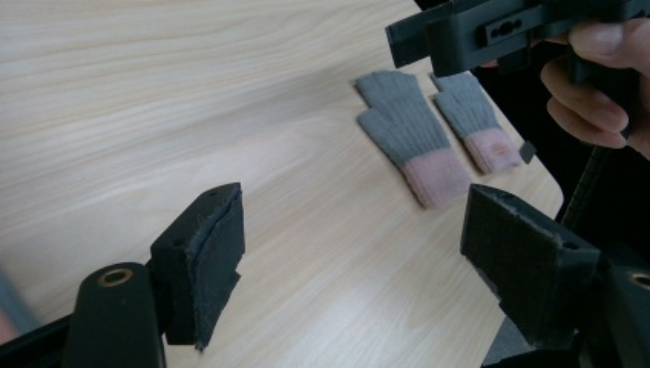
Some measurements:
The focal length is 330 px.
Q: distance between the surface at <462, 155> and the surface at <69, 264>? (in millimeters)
Roughly 373 millimeters.

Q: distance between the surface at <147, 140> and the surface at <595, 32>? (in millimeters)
Roughly 252 millimeters.

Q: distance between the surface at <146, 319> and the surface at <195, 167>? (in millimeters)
Roughly 194 millimeters.

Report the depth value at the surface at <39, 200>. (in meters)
0.18 meters or so.

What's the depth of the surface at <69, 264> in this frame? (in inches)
Maybe 7 inches.

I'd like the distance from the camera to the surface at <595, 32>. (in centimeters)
The camera is 14 centimeters from the surface at <595, 32>.

